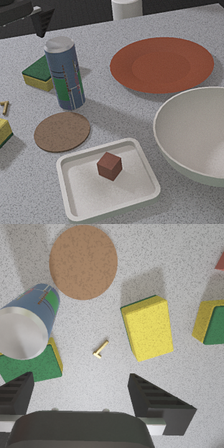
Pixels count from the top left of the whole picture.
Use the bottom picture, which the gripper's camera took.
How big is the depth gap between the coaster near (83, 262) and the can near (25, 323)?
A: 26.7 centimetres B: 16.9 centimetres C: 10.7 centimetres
C: 10.7 centimetres
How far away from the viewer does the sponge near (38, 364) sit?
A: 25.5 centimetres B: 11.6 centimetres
A: 25.5 centimetres
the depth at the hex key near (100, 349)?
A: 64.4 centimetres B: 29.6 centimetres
B: 29.6 centimetres
